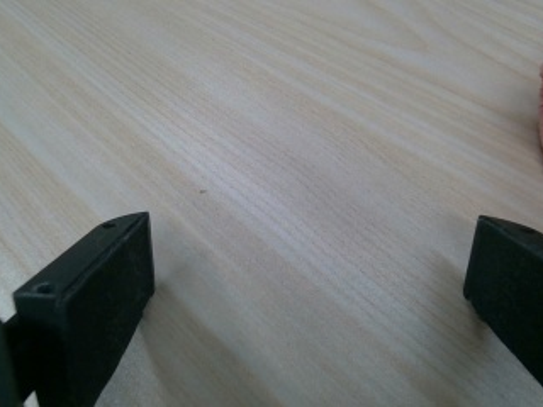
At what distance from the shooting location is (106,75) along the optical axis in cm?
13.9

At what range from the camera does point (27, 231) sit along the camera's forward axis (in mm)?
109

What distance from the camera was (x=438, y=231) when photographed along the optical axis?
10.8 cm

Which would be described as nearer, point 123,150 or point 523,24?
point 123,150

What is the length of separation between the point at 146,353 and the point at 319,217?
0.060 m

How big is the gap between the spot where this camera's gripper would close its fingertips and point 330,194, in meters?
0.013

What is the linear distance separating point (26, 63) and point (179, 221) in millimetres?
96

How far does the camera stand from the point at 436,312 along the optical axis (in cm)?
9.7

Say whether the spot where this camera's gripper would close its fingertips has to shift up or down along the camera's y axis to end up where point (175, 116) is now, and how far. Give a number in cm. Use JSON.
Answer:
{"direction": "up", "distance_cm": 3.7}

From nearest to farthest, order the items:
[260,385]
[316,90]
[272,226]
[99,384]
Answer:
[99,384] → [260,385] → [272,226] → [316,90]

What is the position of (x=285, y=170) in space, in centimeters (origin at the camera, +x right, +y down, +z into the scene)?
(0.5, -1.1, 11.9)

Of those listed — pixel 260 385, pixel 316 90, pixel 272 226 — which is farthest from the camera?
pixel 316 90

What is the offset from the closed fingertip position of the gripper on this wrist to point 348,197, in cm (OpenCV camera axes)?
(1.5, -0.8, 0.2)

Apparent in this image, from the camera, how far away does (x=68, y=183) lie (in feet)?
0.382

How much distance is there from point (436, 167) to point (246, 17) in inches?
3.90

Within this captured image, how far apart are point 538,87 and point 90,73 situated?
0.168 metres

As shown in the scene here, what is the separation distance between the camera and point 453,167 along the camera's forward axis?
0.391 ft

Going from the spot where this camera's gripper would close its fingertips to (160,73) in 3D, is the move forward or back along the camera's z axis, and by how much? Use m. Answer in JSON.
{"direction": "forward", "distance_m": 0.027}

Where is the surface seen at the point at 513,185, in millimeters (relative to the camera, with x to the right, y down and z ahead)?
(76, -6, 116)

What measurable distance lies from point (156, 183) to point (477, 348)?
0.332 ft

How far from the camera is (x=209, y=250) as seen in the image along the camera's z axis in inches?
4.17

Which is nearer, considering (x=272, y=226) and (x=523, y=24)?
(x=272, y=226)

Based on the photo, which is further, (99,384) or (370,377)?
(370,377)

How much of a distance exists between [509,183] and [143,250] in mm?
111

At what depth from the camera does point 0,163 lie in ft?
0.395

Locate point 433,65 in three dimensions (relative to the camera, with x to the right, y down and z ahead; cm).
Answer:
(6.2, -5.3, 14.1)

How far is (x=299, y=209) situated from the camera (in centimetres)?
11.2
